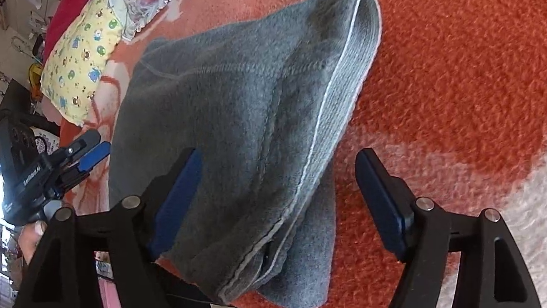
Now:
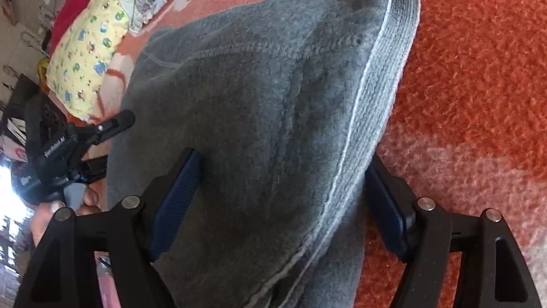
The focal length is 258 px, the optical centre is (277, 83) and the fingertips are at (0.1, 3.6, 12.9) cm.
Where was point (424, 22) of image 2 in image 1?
[387, 41]
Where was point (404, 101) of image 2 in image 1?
[367, 107]
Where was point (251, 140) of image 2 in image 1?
[243, 141]
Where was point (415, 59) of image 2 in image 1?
[378, 73]
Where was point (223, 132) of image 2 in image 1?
[221, 135]
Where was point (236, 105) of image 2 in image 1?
[230, 114]
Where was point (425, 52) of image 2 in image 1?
[386, 67]
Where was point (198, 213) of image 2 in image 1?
[200, 203]
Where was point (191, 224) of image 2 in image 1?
[194, 212]
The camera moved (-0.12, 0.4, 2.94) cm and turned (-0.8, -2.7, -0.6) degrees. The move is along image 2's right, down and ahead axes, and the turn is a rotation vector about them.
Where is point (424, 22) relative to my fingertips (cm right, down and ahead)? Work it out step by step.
Match in image 1: (387, 41)
Lens distortion: too large to triangulate
Estimated depth ≈ 11.7 cm
Right of the camera ≈ 7.8 cm
Down from the camera ≈ -3.2 cm
From the fingertips = (right, down, depth) − fingertips = (7.8, -3.2, 11.7) − (0.1, 3.6, 12.9) = (7.7, -6.8, -1.2) cm
Is that point where the fingertips would close? no
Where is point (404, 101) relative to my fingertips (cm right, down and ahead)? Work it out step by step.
Match in image 1: (367, 107)
Lens distortion: too large to triangulate
Estimated depth ≈ 11.1 cm
Right of the camera ≈ 6.0 cm
Down from the camera ≈ 0.8 cm
From the fingertips = (right, down, depth) − fingertips = (6.0, 0.8, 11.1) − (0.1, 3.6, 12.9) = (5.9, -2.8, -1.8) cm
Is that point where the fingertips would close? no
